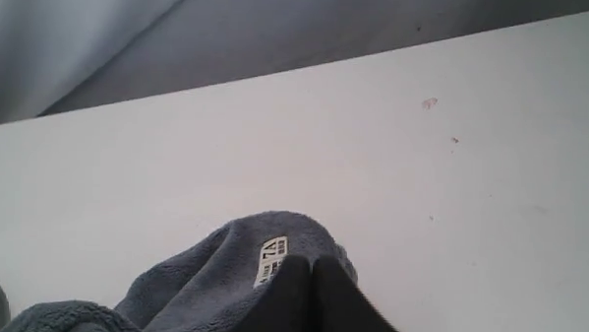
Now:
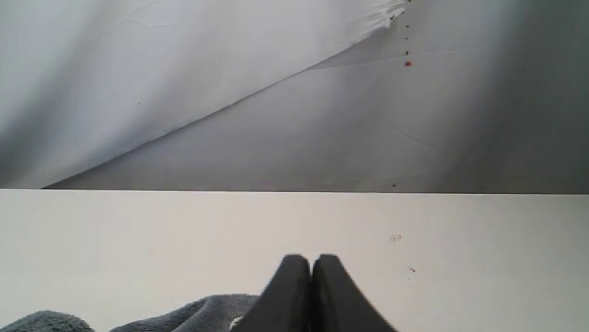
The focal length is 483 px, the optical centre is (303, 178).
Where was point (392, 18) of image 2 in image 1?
out of view
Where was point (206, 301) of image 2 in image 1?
[229, 229]
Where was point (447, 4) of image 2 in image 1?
out of view
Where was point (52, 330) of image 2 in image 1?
[50, 330]
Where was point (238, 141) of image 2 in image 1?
[233, 14]
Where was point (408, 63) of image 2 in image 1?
out of view
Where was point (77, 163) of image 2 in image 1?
[71, 74]
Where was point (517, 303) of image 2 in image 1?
[584, 160]
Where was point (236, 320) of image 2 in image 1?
[265, 244]
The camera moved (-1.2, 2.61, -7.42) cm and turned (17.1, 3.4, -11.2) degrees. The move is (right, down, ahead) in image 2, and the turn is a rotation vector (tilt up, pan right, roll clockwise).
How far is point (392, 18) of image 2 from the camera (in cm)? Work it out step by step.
Match in image 1: out of view, so can't triangulate
Estimated depth ≈ 83.5 cm
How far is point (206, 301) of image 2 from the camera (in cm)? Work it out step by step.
Match in image 1: (229, 229)
Lens distortion: small
With the camera's turn undone = (229, 229) rotated by (-17.1, -3.4, 11.2) degrees = (168, 364)
Parallax in y = 364 - 301 = 63 px
Pixels from centre = 364 - 178 = 186 px
Depth = (focal length * move down - pixels from centre * move ahead) / parallax = (483 * 2.61 - 186 * (-7.42)) / 63 = (1260.63 - (-1380.12)) / 63 = 2640.75 / 63 = 41.9 cm
